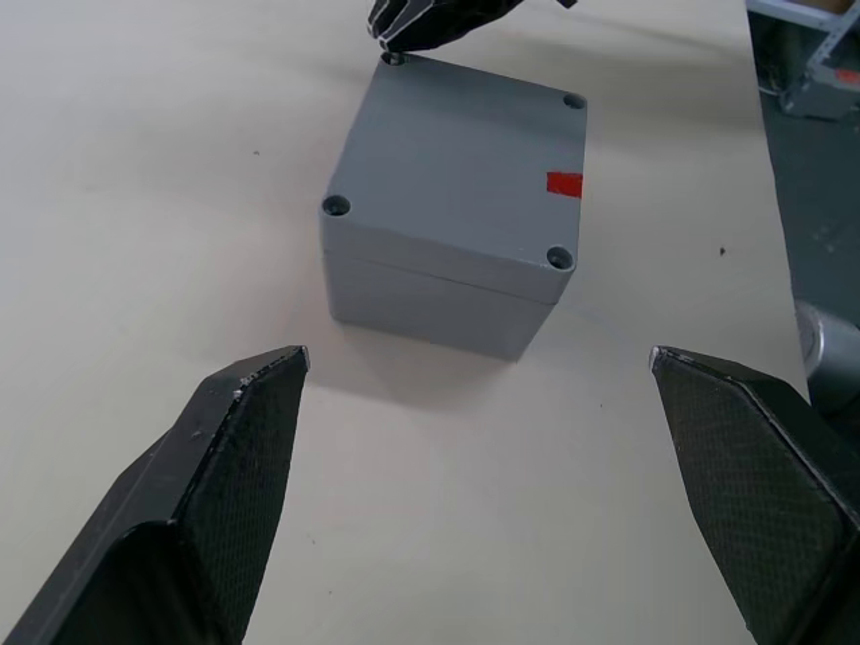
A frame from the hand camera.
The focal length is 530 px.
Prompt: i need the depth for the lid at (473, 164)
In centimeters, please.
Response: Depth: 15.8 centimeters.

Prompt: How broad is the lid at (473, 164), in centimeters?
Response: 7.1 centimeters or so.

